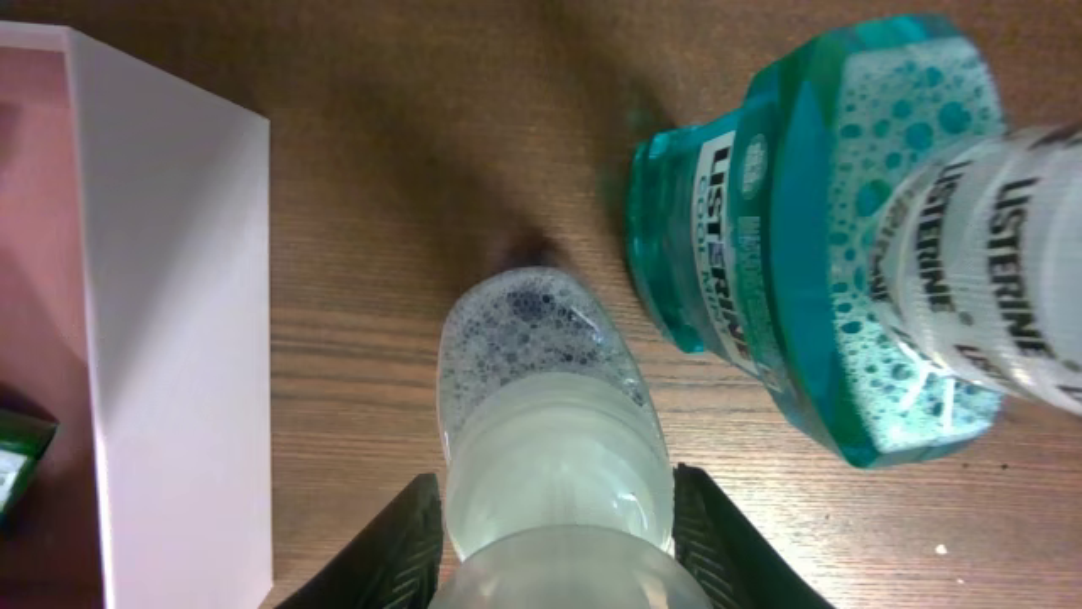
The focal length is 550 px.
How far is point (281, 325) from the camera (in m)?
0.21
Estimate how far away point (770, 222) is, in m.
0.09
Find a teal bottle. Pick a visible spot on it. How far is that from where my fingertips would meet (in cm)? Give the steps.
Where the fingertips would meet: pixel (535, 505), depth: about 9.5 cm
Teal bottle: pixel (761, 192), depth: about 9.6 cm
Ahead = object depth - fingertip depth = 9.6 - 9.5 = 0.1 cm
Right of the fingertips: about 4.0 cm
Down from the fingertips: about -5.4 cm
Distance = sqrt(ahead^2 + right^2 + down^2) = sqrt(0.1^2 + 4.0^2 + (-5.4)^2) = 6.7 cm
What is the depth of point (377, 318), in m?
0.21
